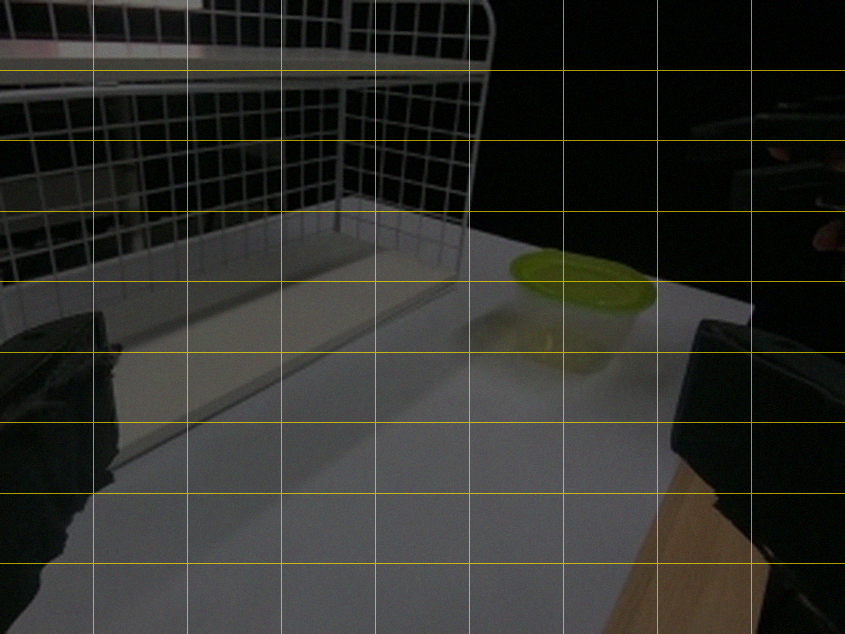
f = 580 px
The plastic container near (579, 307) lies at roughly three hundred eighty-seven millimetres from the camera.
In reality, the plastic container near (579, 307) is eighty-one millimetres wide.
